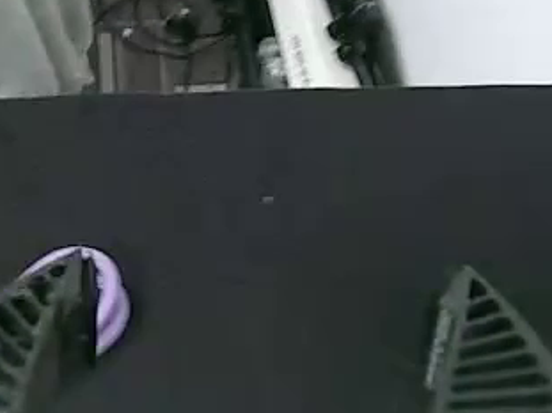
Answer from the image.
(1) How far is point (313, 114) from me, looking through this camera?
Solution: 325mm
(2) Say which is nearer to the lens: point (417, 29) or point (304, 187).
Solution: point (304, 187)
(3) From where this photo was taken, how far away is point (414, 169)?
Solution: 319mm
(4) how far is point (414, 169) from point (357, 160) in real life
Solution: 21mm
